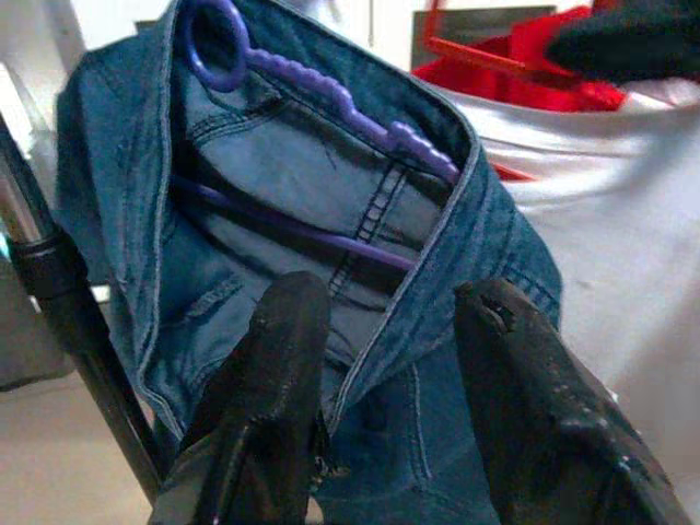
What's the straight distance from the jeans at (286, 186) over to the surface at (359, 175) in millimetres? Answer in a sentence.
Answer: The actual distance between the jeans at (286, 186) and the surface at (359, 175) is close to 34 millimeters.
In three-dimensional space, how far apart are the surface at (562, 351) and the surface at (289, 482) in millimetres? Answer in a sentence.
Answer: The 3D distance between the surface at (562, 351) and the surface at (289, 482) comes to 46 millimeters.
So how far away from us is the surface at (255, 406) in this picture in millimetres? Answer in a sentence.
Answer: The surface at (255, 406) has a depth from the camera of 61 millimeters.
